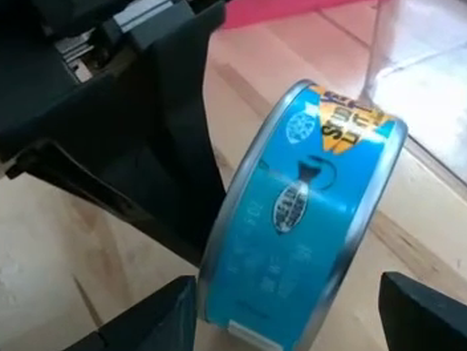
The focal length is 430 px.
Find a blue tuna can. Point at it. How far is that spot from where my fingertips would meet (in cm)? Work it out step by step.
Where the fingertips would meet: at (298, 297), depth ≈ 10.9 cm
Blue tuna can: at (299, 249), depth ≈ 10.3 cm
Forward = object depth − fingertip depth = 10.3 − 10.9 = -0.6 cm
Right of the fingertips ≈ 0.0 cm
Down from the fingertips ≈ -1.2 cm
Straight-line distance = √(forward² + right² + down²) = √((-0.6)² + 0.0² + (-1.2)²) = 1.3 cm
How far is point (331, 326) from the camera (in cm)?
16.8
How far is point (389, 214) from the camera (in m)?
0.203
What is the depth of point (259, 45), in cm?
28.3
